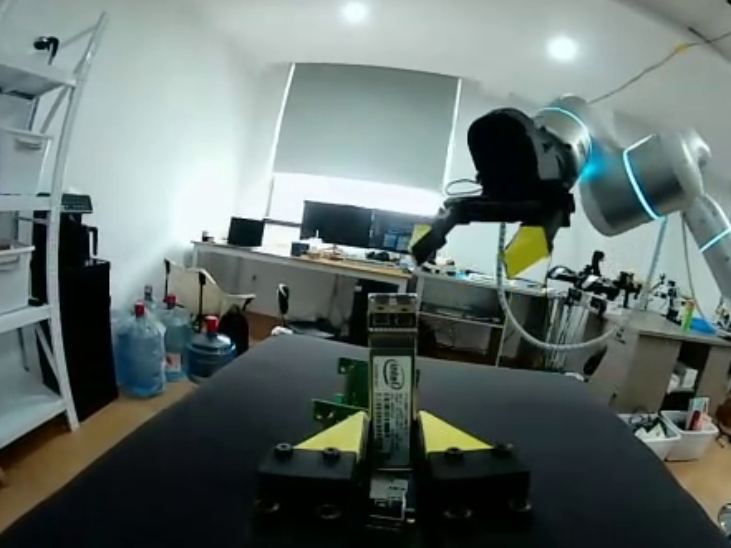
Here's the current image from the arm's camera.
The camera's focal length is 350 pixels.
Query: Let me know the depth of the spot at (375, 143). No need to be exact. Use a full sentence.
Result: The distance from the camera to the spot at (375, 143) is 3.0 m.
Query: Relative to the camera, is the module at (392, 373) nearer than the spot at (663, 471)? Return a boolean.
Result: true
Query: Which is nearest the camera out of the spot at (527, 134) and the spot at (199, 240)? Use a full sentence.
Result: Of the spot at (527, 134) and the spot at (199, 240), the shallower in depth is the spot at (527, 134).
